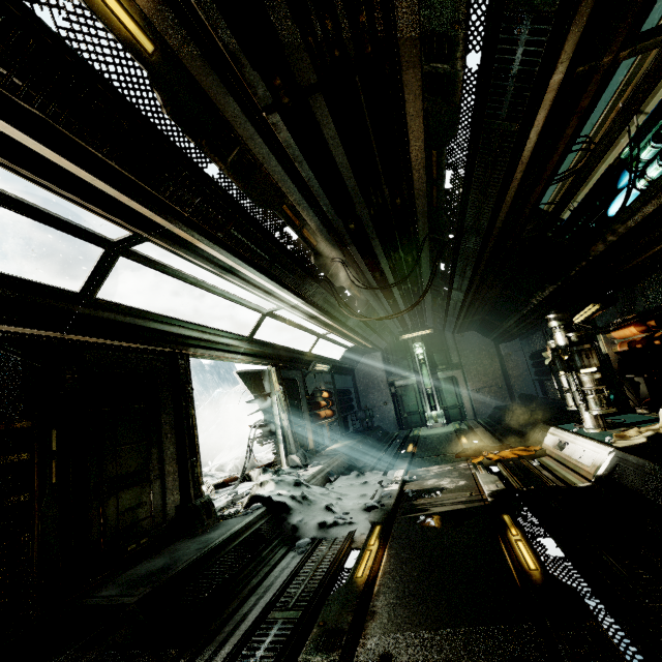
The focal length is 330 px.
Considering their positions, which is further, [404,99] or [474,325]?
[474,325]

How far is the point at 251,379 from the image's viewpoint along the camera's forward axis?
897cm

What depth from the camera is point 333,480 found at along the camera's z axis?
7.80 metres

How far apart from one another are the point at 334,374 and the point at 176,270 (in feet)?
34.0

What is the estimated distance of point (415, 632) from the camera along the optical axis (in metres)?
2.65

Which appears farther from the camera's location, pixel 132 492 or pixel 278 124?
pixel 132 492

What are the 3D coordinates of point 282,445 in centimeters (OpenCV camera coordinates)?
(-124, 294, 852)

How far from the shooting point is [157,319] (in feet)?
15.9

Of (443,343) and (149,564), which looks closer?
(149,564)

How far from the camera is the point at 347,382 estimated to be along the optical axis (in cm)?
1609

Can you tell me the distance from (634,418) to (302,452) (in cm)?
742

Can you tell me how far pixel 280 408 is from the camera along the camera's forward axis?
337 inches

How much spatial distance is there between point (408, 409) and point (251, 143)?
48.4 feet

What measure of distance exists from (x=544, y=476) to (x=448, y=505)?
6.09ft

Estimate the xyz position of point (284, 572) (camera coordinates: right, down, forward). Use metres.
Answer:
(-0.56, 2.96, 4.05)

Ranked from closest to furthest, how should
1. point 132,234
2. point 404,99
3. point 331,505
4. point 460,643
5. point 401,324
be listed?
point 460,643 < point 404,99 < point 132,234 < point 331,505 < point 401,324

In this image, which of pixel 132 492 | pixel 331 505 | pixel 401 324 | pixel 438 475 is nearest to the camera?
pixel 132 492

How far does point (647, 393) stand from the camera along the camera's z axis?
23.6ft

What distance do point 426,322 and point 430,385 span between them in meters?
3.12

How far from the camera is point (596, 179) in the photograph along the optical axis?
16.9ft

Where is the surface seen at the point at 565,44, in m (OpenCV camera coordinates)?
(1.69, -2.06, 2.38)

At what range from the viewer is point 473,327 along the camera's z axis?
14922 millimetres

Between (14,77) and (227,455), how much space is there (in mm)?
19969
